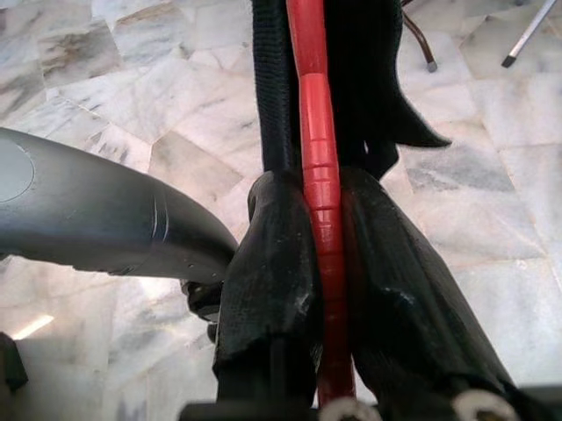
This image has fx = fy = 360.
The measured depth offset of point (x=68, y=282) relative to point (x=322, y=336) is eighty-four centimetres.
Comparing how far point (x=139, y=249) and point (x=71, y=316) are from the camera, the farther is point (x=71, y=316).
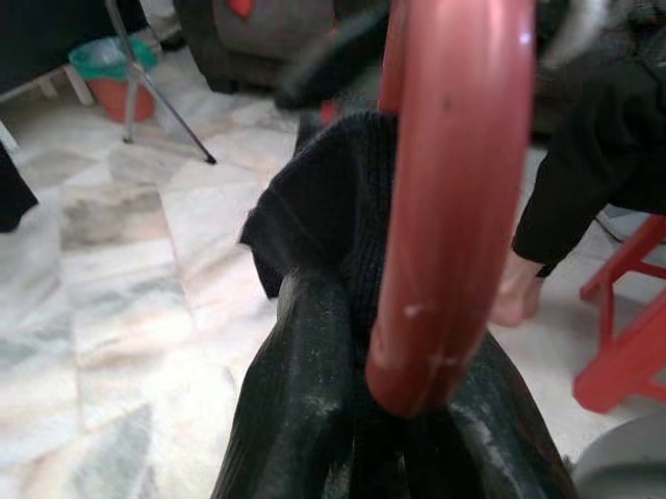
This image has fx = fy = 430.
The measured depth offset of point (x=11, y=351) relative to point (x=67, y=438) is fourteen centimetres.
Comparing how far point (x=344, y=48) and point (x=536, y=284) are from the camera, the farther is point (x=536, y=284).
